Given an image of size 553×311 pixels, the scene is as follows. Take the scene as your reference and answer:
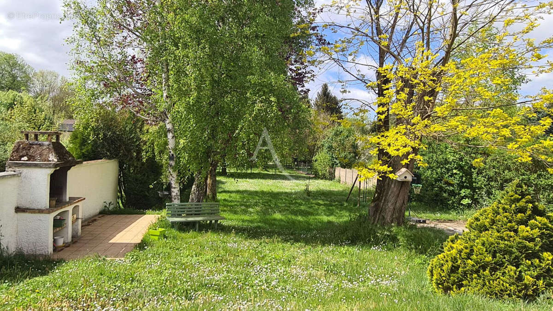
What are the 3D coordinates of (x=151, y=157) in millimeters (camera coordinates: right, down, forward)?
(-4517, 67, 11461)

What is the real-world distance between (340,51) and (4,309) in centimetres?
856

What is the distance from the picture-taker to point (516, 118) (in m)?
6.12

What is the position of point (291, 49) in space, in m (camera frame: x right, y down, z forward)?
(0.59, -4.08, 12.13)

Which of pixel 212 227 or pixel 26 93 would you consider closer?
pixel 212 227

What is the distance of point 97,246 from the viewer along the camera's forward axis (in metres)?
6.55

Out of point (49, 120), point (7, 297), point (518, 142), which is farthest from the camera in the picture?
point (49, 120)

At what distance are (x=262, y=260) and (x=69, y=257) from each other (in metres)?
3.48

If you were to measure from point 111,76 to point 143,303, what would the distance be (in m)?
7.86

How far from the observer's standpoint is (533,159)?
10.9 metres

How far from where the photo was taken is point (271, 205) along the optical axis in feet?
42.0

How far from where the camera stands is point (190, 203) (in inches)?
328

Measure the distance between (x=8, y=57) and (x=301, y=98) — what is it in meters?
41.1

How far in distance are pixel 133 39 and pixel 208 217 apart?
19.5 ft

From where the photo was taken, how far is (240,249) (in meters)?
6.46

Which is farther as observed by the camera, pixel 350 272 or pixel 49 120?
pixel 49 120

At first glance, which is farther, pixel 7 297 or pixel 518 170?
pixel 518 170

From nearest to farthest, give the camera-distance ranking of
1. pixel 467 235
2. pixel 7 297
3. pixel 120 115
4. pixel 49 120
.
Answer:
pixel 7 297
pixel 467 235
pixel 120 115
pixel 49 120

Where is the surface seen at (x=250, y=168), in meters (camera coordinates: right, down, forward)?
(-0.70, 0.34, 8.35)

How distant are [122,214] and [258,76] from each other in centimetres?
636

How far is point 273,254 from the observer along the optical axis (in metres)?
6.16

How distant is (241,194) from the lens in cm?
1539

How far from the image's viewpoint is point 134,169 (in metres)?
11.3
